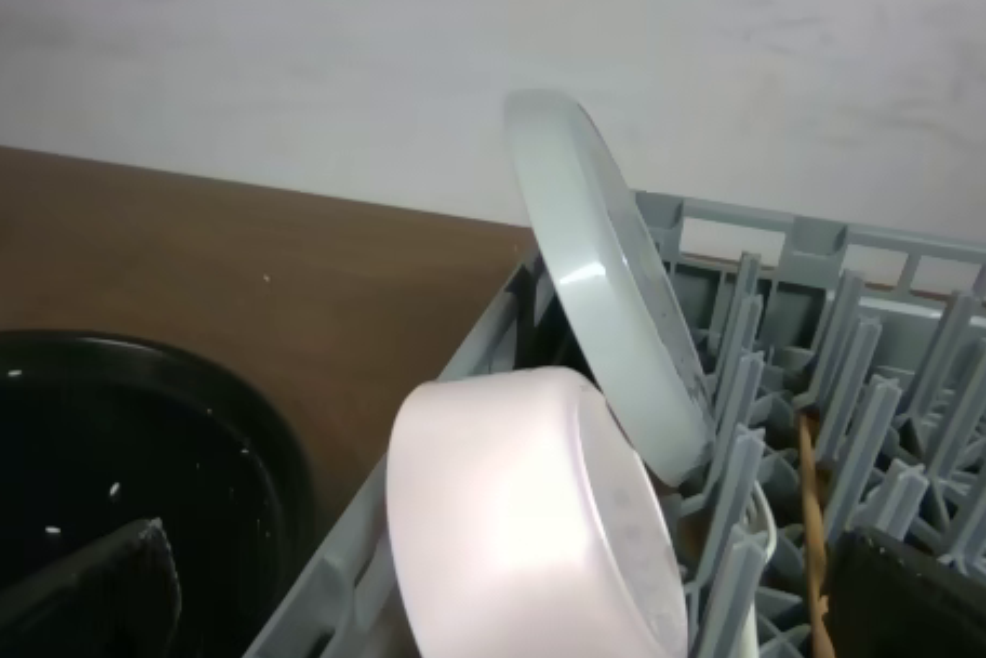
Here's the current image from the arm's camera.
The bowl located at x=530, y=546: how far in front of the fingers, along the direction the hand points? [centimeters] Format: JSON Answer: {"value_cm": 6.2}
